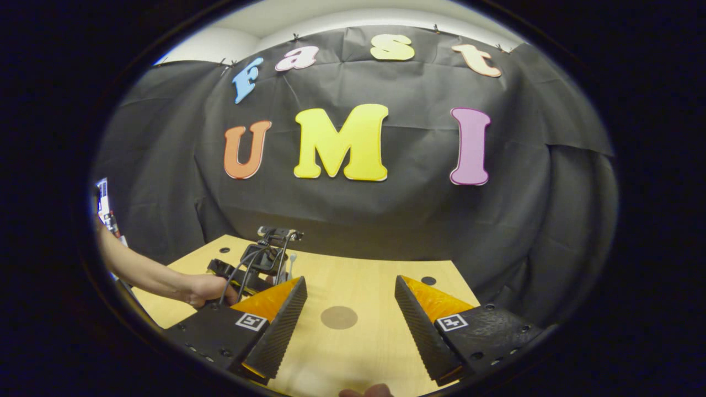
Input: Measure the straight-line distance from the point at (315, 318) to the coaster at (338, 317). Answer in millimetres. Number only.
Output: 59
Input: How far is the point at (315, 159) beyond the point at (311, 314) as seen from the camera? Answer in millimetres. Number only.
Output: 252
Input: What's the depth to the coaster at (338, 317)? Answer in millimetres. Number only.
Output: 360
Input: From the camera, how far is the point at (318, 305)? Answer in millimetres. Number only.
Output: 400
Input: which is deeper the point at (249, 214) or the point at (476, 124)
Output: point at (249, 214)
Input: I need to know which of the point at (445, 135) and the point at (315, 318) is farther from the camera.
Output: point at (445, 135)
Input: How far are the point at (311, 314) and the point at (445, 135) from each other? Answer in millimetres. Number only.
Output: 720
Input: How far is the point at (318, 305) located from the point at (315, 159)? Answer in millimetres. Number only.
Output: 545
